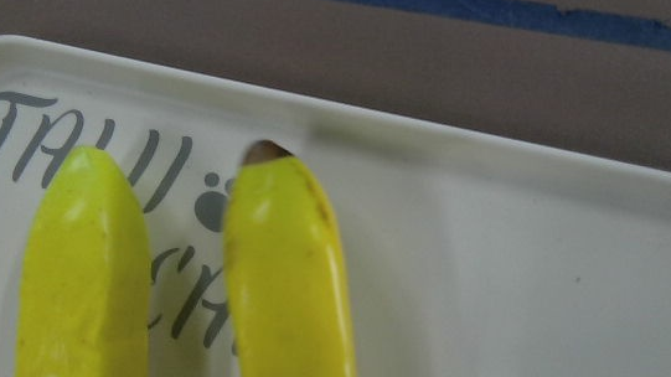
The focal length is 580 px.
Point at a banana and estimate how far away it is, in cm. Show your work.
Pixel: (284, 263)
Edge pixels: (230, 307), (348, 293)
Size in the image = sqrt((348 - 230)**2 + (307 - 293)**2) = 119 px
Real size ~ 3.2 cm
Distance from the camera = focal length * real size / size in the image = 580 * 3.2 / 119 = 15.6 cm
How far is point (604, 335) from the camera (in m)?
0.170
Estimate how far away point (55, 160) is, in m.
0.200
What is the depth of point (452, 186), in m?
0.182
